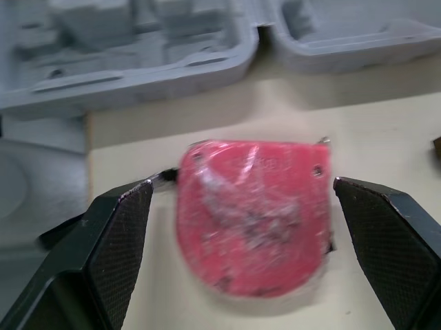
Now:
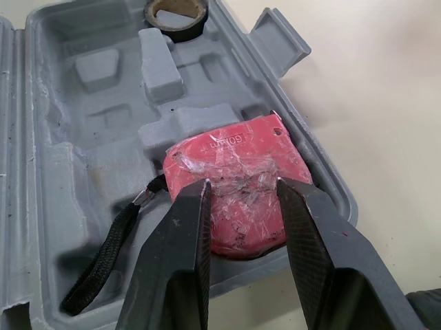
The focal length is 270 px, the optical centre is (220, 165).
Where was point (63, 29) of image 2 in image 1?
out of view
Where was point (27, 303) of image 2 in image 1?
[270, 26]
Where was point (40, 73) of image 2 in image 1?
out of view
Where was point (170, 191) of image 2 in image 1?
on the gripper
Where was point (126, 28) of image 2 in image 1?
out of view
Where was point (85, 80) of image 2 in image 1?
out of view
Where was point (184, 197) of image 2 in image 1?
on the gripper
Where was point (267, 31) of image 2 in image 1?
out of view
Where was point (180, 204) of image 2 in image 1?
on the gripper
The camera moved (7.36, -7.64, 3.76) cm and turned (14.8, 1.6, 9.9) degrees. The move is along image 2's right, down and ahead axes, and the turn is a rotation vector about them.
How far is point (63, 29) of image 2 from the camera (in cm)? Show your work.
Match in image 1: out of view, so can't triangulate
Estimated depth ≈ 17.7 cm
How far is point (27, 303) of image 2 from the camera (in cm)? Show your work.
Match in image 1: (270, 26)
Lens distortion: small
Corrected for the turn = (270, 26) rotated by (-14.8, -1.6, -9.9) degrees = (241, 100)
Parallax in x = 241 - 27 = 214 px
Pixels from centre = 241 - 220 = 21 px
Depth = (focal length * move right - pixels from centre * move ahead) / parallax = (270 * 7.36 - 21 * 3.76) / 214 = (1987.2 - 78.96) / 214 = 1908.24 / 214 = 8.9 cm
